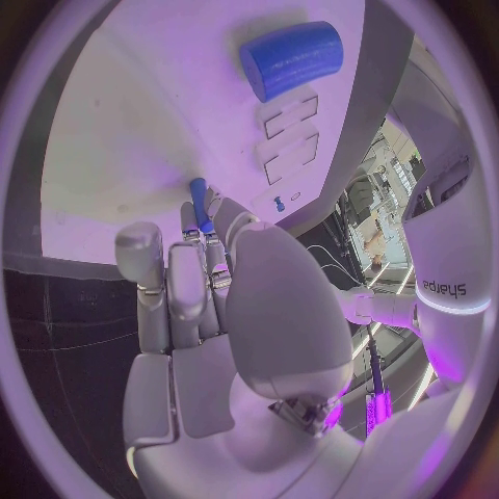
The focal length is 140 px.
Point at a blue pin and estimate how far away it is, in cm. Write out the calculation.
Pixel: (199, 203)
Opposite edges: (196, 178), (206, 234)
Apparent span = √((206 - 196)² + (234 - 178)²) = 57 px
Actual span ≈ 5.0 cm
Depth = focal length × actual span / apparent span = 140 × 5.0 / 57 = 12.3 cm
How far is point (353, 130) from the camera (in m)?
0.156
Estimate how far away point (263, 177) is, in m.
0.182
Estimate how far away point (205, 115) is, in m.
0.087
